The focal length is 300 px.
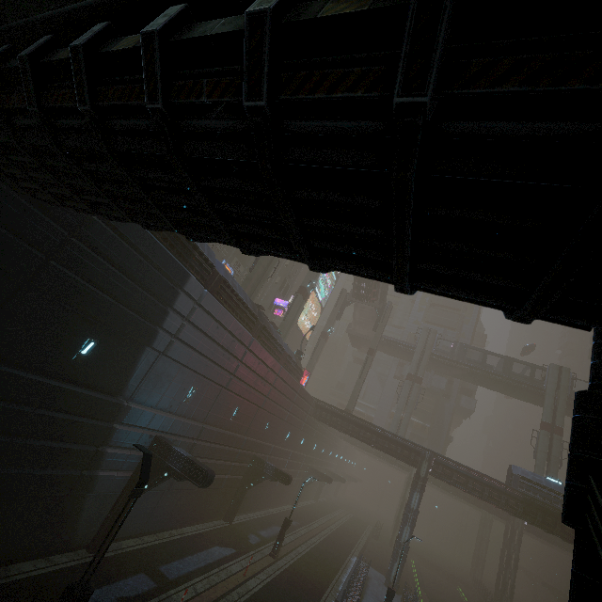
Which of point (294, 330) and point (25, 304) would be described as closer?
point (25, 304)

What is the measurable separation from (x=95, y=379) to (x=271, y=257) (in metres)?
17.9

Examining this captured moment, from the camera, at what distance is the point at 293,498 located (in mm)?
37844

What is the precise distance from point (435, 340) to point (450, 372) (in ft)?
18.1

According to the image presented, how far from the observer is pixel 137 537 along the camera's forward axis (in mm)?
15430

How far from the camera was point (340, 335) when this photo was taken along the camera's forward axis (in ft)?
248

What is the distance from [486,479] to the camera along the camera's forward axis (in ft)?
91.3

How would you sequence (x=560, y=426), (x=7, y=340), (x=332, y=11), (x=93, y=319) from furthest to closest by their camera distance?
1. (x=560, y=426)
2. (x=93, y=319)
3. (x=7, y=340)
4. (x=332, y=11)

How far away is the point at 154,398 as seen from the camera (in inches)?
558

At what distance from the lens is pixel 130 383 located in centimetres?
1277

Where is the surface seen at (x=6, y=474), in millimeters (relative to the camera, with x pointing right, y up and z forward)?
(-9253, -5446, 9445)

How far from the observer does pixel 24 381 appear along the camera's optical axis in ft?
30.2

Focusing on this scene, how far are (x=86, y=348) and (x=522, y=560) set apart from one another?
9509 cm

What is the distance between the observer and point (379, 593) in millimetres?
24453

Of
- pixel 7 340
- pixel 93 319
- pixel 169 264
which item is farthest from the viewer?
pixel 169 264

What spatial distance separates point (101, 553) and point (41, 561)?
7.26 ft

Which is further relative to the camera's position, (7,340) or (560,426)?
(560,426)

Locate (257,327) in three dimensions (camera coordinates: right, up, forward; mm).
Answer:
(-3045, -1866, 20953)

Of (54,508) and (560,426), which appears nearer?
(54,508)

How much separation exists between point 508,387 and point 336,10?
172 feet

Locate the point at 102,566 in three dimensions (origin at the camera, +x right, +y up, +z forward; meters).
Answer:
(-8.13, -10.91, 12.36)

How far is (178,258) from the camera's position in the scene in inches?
537

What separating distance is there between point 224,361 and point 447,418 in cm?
4926
